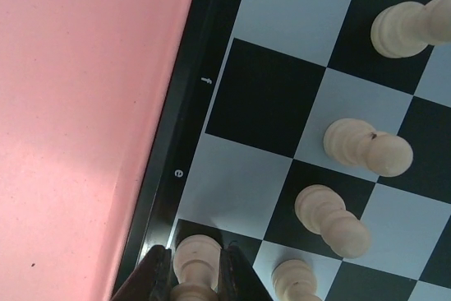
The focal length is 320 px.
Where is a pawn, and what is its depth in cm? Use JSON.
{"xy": [352, 142], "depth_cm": 9.5}
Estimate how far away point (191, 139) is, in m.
0.108
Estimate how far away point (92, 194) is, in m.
0.125
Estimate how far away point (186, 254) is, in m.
0.108
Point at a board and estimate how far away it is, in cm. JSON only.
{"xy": [290, 65], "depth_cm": 10.3}
